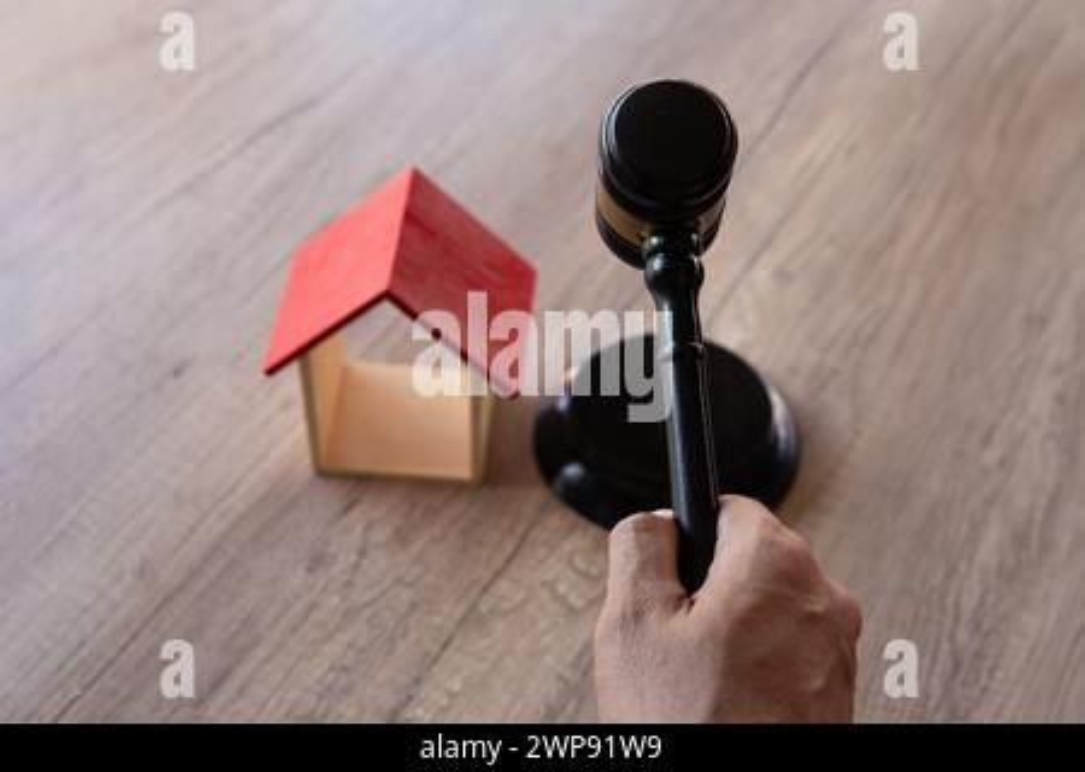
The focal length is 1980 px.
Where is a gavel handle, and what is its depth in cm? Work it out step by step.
Position in the image: (685, 406)
Edge pixels: (666, 240), (700, 585)
Apparent size = √((700 - 666)² + (585 - 240)²) = 347 px
Real size ≈ 11.2 cm
Distance from the camera = focal length × real size / apparent size = 1980 × 11.2 / 347 = 63.9 cm
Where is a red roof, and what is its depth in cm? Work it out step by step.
Position in the image: (401, 271)
Edge pixels: (285, 288), (522, 259)
Apparent size = √((522 - 285)² + (288 - 259)²) = 239 px
Real size ≈ 9.8 cm
Distance from the camera = focal length × real size / apparent size = 1980 × 9.8 / 239 = 81.2 cm
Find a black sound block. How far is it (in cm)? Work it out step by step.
Position in the image: (640, 449)
Edge pixels: (536, 445), (796, 430)
Apparent size = √((796 - 536)² + (445 - 430)²) = 260 px
Real size ≈ 11.5 cm
Distance from the camera = focal length × real size / apparent size = 1980 × 11.5 / 260 = 87.6 cm
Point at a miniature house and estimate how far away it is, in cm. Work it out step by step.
Position in the image: (415, 283)
Edge pixels: (379, 474), (415, 170)
Apparent size = √((415 - 379)² + (474 - 170)²) = 306 px
Real size ≈ 12.9 cm
Distance from the camera = focal length × real size / apparent size = 1980 × 12.9 / 306 = 83.5 cm
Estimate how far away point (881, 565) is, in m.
0.854
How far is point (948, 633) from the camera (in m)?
0.836
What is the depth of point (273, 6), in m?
1.082
